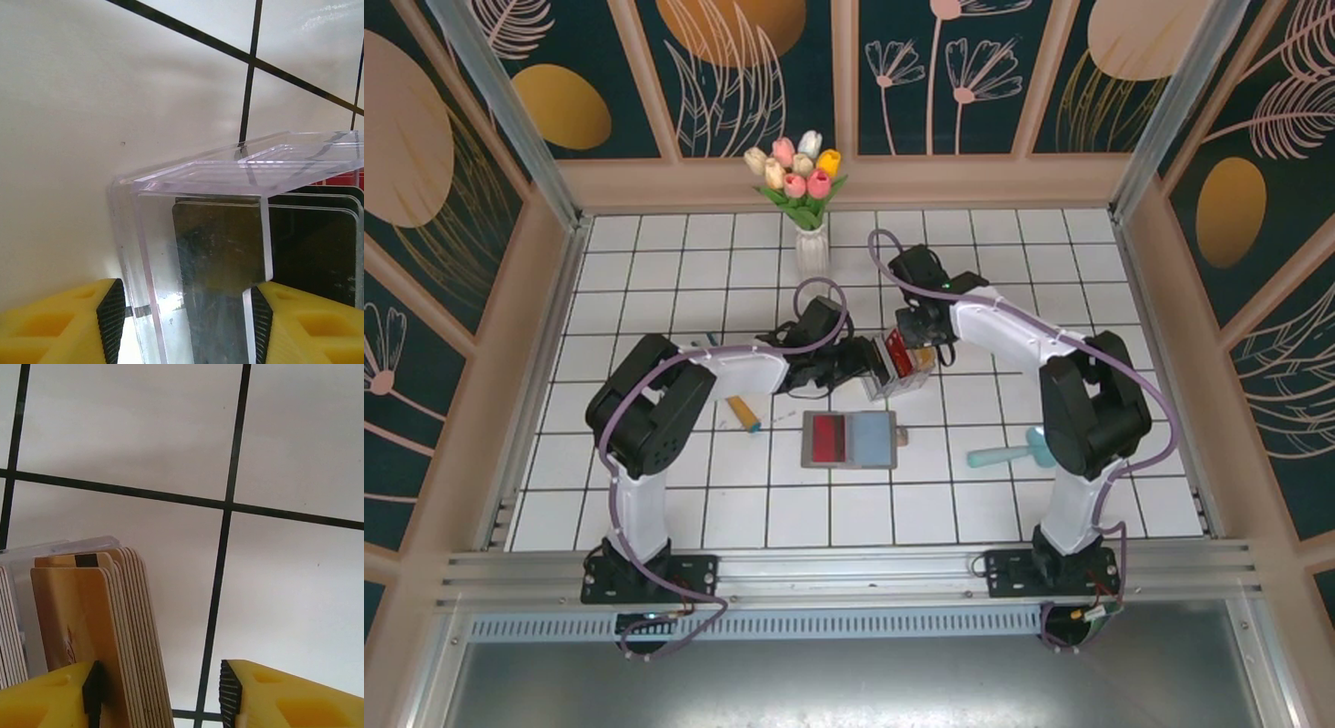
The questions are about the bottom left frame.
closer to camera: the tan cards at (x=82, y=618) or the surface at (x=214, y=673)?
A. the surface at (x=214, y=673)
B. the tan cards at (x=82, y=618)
B

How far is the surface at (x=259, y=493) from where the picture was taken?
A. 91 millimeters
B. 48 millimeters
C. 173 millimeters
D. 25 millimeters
C

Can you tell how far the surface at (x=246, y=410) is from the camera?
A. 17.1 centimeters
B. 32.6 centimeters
A

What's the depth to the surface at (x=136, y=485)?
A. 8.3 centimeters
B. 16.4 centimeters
B

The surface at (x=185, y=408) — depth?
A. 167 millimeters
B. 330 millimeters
A

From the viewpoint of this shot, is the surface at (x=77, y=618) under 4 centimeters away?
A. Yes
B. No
B

